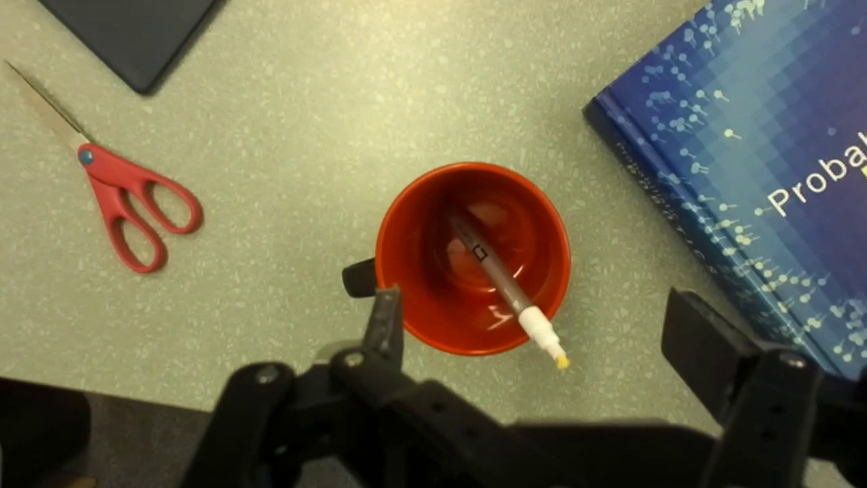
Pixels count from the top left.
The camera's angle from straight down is 13°.
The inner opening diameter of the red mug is 0.082 m.
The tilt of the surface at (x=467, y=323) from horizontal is 86°.
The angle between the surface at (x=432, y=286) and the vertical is 8°.
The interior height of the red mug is 0.082 m.
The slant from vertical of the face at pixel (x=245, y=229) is 90°.
